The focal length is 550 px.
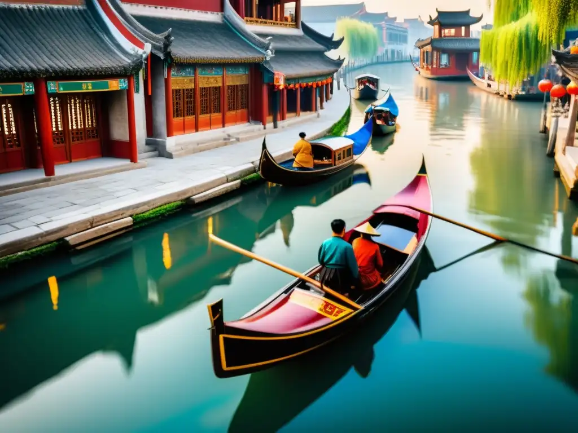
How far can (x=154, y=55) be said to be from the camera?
15.0m

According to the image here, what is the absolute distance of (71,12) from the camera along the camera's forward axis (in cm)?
1299

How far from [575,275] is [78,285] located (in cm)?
773

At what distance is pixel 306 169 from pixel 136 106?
5.02 m

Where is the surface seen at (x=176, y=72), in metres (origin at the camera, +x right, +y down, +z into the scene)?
(-3.23, -4.13, 15.80)

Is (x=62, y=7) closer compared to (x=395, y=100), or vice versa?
(x=62, y=7)

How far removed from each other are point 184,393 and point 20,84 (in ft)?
26.3

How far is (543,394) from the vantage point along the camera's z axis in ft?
18.8

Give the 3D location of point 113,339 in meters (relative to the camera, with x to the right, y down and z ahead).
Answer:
(-2.20, 1.53, 6.89)

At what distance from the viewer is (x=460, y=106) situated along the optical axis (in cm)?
3247

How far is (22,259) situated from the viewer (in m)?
8.54

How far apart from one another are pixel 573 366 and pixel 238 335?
13.1ft

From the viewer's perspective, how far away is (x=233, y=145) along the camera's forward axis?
1725 cm

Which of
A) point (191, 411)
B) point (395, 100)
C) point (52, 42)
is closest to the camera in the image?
point (191, 411)

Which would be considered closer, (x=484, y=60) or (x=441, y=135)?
(x=441, y=135)

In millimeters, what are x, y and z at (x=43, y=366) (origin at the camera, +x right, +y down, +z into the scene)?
(-2793, 1713, 6281)

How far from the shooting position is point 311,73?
2253 centimetres

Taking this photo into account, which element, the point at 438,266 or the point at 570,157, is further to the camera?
the point at 570,157

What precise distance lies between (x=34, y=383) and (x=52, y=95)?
8406 millimetres

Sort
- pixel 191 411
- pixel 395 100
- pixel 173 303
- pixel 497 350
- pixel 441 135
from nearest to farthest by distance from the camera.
pixel 191 411 < pixel 497 350 < pixel 173 303 < pixel 441 135 < pixel 395 100

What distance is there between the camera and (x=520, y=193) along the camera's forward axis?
1355 cm

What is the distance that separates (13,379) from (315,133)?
15163mm

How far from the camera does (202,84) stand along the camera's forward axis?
17.0 meters
